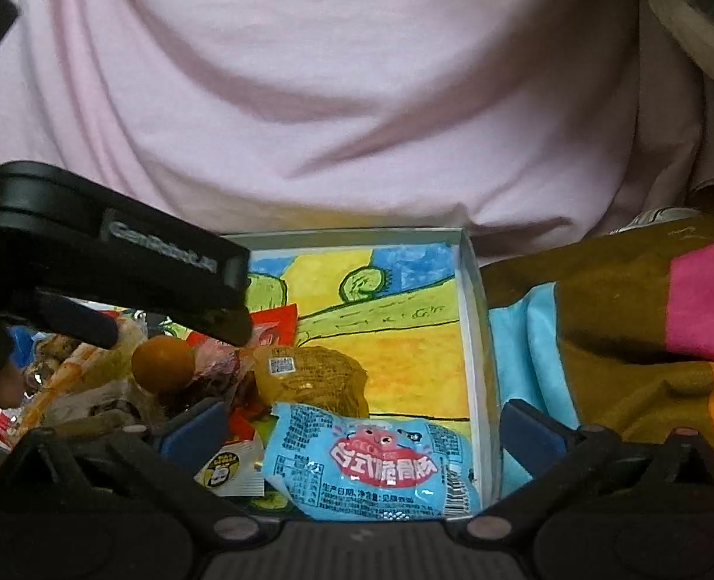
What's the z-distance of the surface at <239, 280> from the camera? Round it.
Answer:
6 inches
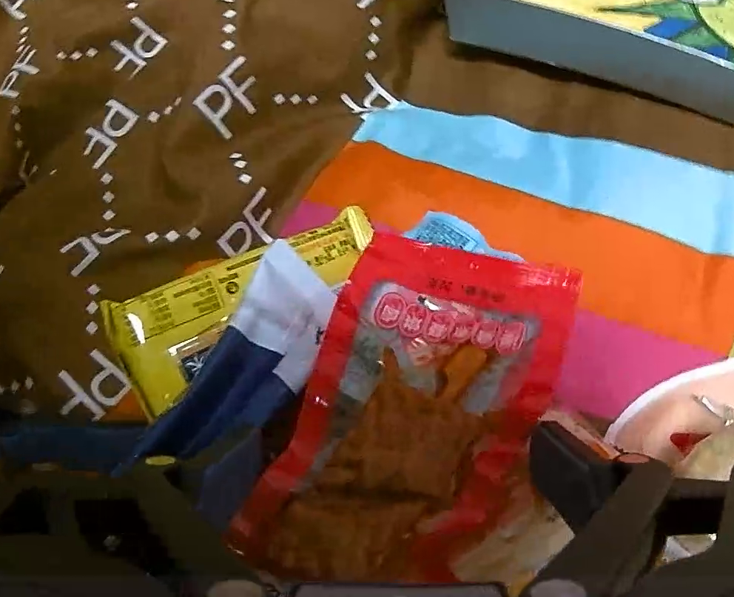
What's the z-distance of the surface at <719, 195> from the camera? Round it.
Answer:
8 inches
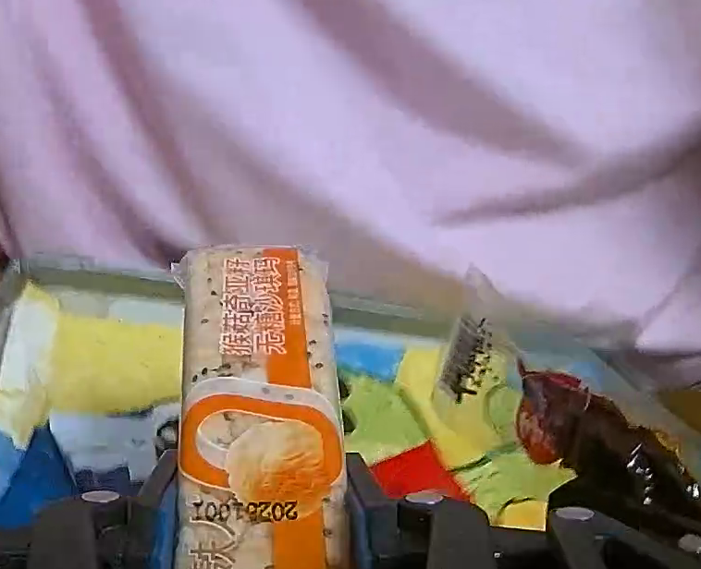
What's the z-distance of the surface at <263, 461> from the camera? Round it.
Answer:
5 inches
